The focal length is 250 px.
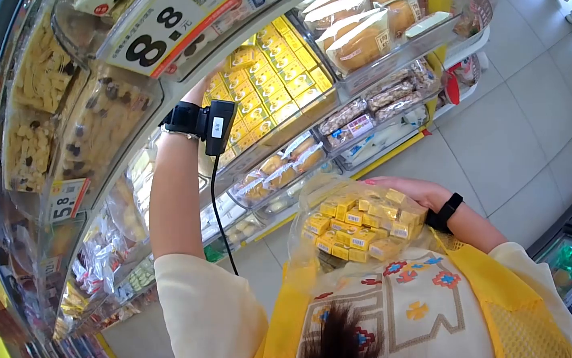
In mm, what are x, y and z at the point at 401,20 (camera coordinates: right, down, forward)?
(178, -262, 313)

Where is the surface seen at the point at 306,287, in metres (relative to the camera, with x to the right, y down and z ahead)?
(0.023, 0.138, 0.293)

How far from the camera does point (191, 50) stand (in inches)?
7.04

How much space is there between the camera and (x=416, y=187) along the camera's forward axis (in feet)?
1.239

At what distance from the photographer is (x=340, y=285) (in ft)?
0.908

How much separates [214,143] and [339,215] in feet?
0.701

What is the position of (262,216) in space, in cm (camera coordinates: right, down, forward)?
(-8.3, 13.2, 86.8)

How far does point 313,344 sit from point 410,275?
13.7cm

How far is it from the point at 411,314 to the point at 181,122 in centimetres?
31.9

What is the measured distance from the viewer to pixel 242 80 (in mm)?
385

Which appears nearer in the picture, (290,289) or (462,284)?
(462,284)

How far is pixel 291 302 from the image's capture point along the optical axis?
0.887ft

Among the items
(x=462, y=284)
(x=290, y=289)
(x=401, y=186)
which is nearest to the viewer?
(x=462, y=284)

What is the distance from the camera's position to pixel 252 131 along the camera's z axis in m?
0.376

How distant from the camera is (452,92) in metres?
0.595

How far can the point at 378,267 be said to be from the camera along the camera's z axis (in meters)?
0.300

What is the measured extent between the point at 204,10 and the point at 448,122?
1375 mm

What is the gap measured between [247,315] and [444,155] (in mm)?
1289

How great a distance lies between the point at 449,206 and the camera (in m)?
0.336

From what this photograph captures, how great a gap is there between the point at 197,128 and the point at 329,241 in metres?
0.239

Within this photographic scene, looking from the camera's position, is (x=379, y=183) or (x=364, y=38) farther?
(x=379, y=183)

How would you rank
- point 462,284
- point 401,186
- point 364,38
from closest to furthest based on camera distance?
1. point 462,284
2. point 364,38
3. point 401,186
